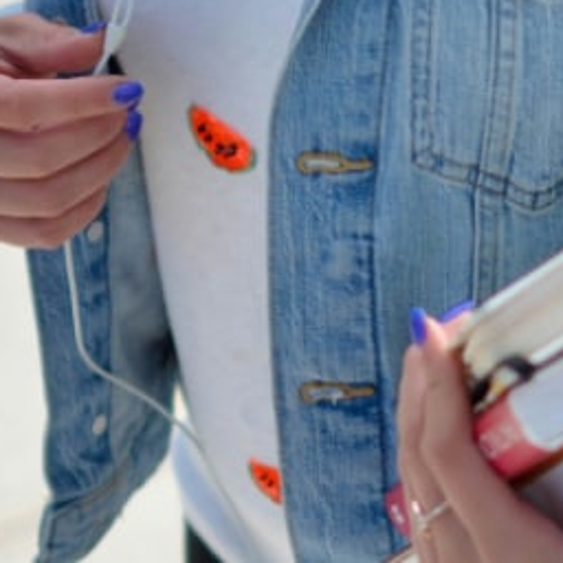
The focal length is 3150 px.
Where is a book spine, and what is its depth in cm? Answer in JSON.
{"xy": [506, 440], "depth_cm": 103.0}
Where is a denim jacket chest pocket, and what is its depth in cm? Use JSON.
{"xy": [522, 23], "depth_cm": 119.6}
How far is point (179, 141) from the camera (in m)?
1.309
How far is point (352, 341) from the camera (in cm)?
127.6
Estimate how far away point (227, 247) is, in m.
1.308
